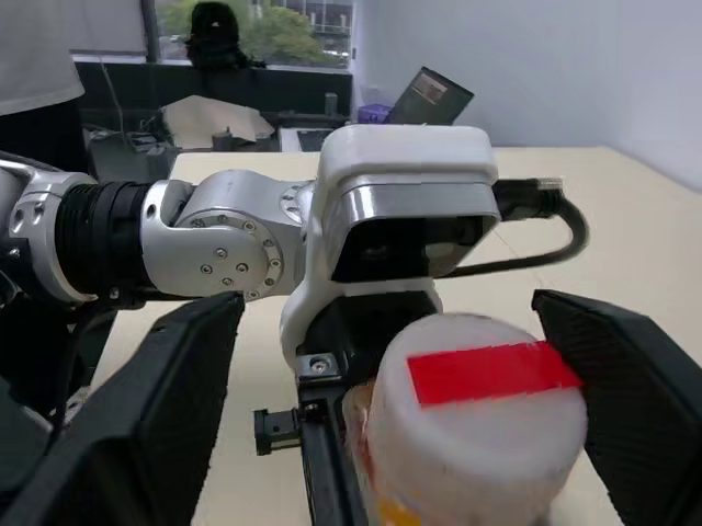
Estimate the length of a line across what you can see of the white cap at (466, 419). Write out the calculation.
True span: about 5.2 cm
Edges: (347, 419), (587, 419)
Span in pixels = 587 - 347 = 240 px
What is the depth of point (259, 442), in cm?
12.0
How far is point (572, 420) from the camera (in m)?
0.079
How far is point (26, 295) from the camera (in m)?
0.209
